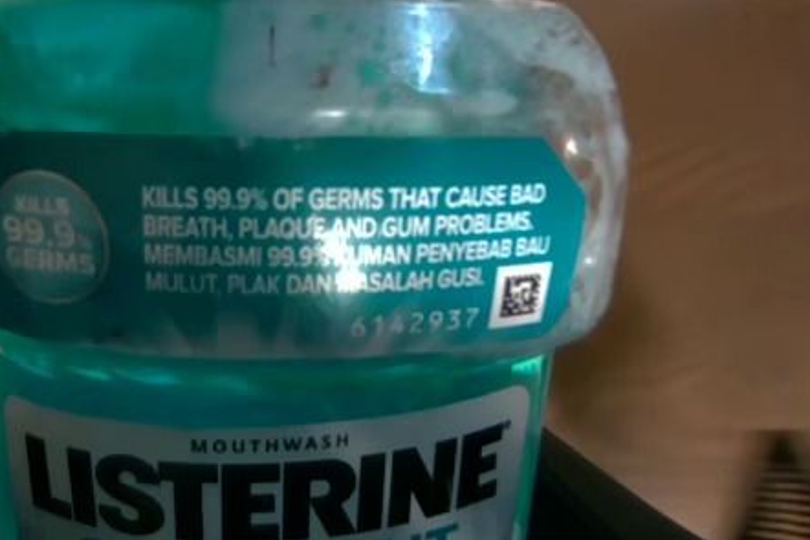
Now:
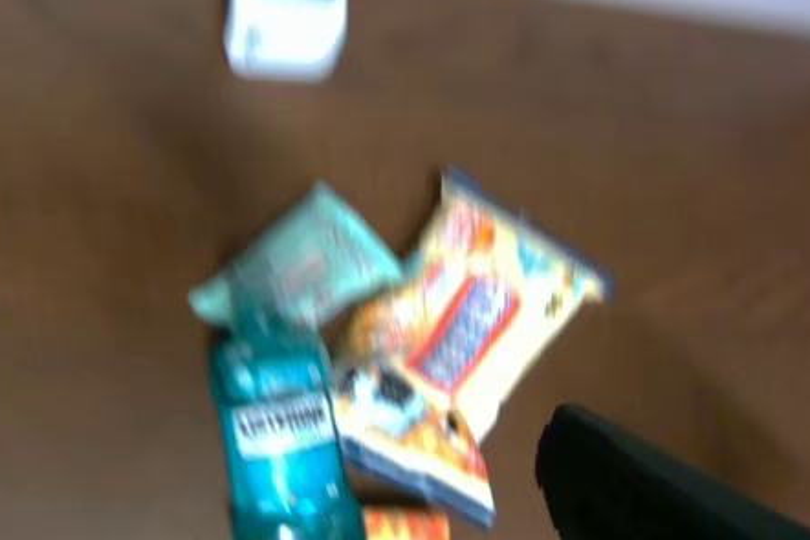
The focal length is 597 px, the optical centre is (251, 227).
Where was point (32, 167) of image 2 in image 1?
out of view
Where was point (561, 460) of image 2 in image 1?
on the gripper
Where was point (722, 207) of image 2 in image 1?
[649, 100]
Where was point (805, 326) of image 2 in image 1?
[687, 213]
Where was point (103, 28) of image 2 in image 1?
out of view
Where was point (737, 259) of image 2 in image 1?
[651, 149]
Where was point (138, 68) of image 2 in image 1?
out of view
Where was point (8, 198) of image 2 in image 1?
out of view
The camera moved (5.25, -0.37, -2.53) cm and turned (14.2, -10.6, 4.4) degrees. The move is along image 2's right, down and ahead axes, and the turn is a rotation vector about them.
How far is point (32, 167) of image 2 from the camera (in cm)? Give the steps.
Match in image 1: out of view, so can't triangulate
Depth by eye ≈ 40.5 cm
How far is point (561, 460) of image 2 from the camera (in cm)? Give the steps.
Match in image 1: it moves with the camera, so can't triangulate
Depth by eye ≈ 8.9 cm
